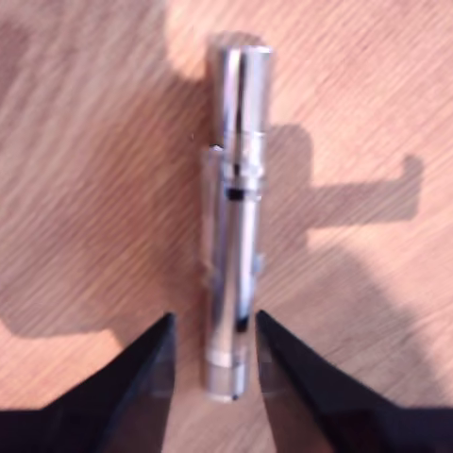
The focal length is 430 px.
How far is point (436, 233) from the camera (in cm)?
14.8
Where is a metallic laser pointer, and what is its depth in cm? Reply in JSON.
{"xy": [241, 68], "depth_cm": 11.6}
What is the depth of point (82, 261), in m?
0.14
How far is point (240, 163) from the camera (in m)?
0.12
